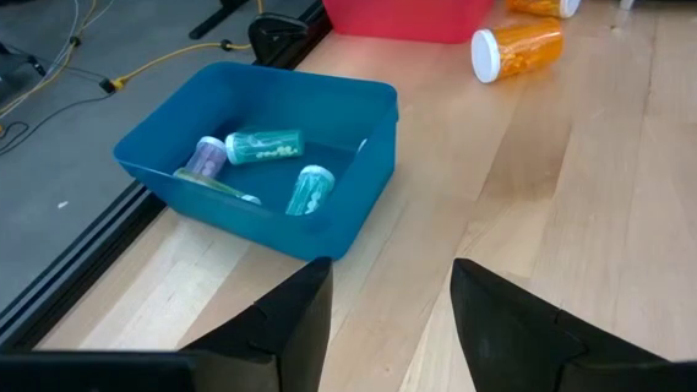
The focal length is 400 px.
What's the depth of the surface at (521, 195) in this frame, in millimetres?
281

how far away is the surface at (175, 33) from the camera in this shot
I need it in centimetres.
285.4

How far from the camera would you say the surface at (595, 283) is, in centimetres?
22.8

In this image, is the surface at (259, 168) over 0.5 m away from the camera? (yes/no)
no

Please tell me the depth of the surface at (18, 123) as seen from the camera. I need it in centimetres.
241.0

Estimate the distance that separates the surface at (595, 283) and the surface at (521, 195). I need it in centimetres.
7.8

